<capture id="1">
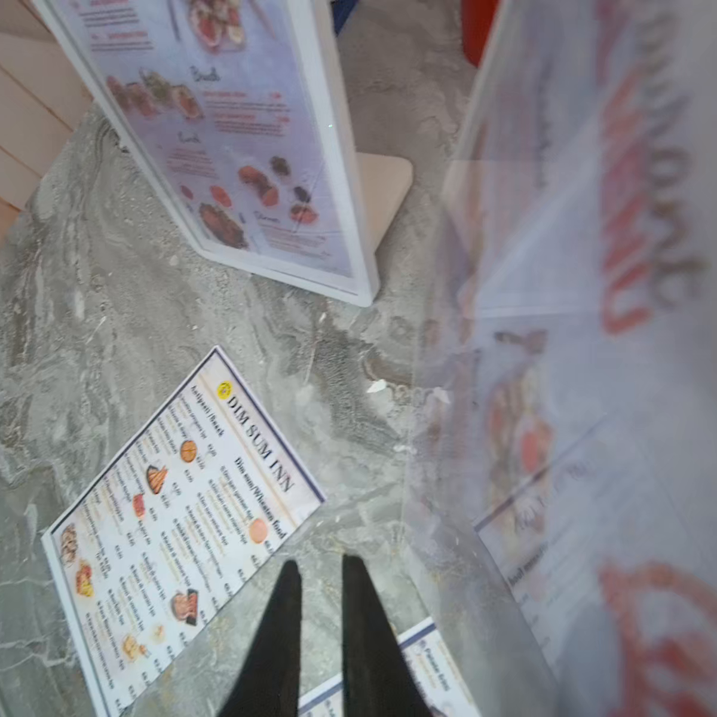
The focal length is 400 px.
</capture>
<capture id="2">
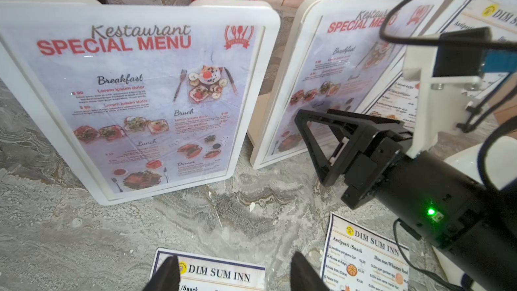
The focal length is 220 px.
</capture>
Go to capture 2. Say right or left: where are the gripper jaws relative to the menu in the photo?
left
